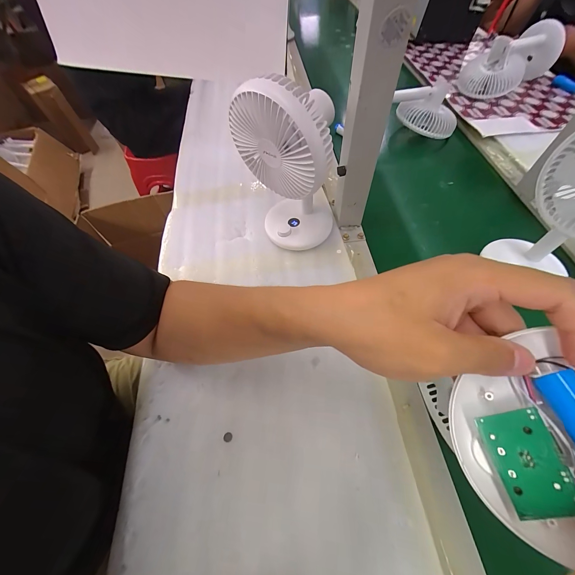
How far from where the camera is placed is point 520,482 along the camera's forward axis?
0.13 metres

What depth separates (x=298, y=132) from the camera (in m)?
0.24

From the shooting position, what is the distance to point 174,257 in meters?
0.44

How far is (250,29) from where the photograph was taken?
0.38 metres

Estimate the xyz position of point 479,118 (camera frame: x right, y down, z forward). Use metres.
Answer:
(0.421, -0.371, 0.566)

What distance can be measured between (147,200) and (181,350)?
84.4cm

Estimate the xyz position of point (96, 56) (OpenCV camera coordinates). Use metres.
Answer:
(-0.299, -0.362, 0.413)

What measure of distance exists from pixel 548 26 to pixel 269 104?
73.6 cm

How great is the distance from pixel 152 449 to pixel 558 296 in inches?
14.59

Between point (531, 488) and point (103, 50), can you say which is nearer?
point (531, 488)

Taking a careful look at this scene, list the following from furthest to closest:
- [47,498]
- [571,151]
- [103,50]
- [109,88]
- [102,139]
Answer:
[102,139] → [109,88] → [103,50] → [571,151] → [47,498]

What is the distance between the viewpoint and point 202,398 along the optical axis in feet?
1.05

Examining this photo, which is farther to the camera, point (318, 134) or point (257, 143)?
point (257, 143)

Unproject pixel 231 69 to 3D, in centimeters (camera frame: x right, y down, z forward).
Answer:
(-10.5, -40.6, 48.8)

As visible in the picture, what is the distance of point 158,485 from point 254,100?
0.40m

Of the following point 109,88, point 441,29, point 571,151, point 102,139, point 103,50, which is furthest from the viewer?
point 102,139

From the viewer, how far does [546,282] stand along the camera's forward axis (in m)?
0.12

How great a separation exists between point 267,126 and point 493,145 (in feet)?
1.72

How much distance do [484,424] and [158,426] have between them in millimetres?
319

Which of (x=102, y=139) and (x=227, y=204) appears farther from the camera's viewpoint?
(x=102, y=139)

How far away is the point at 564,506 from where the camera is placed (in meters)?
0.12

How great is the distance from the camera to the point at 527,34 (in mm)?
564

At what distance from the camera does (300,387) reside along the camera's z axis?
31.8 centimetres
